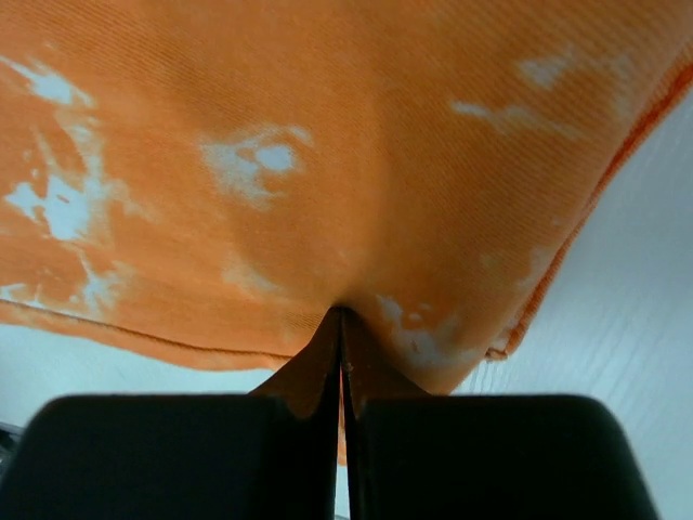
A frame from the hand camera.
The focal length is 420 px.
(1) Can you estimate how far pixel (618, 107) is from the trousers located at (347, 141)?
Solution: about 5.8 cm
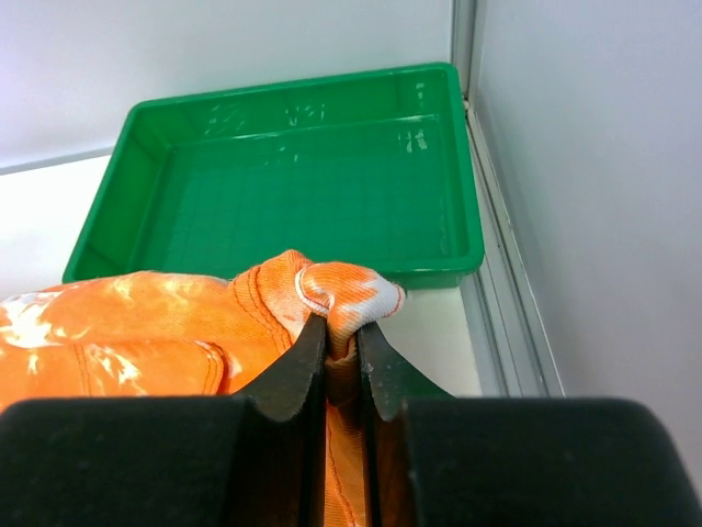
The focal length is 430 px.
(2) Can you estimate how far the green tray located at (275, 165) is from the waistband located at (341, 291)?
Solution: about 40.2 cm
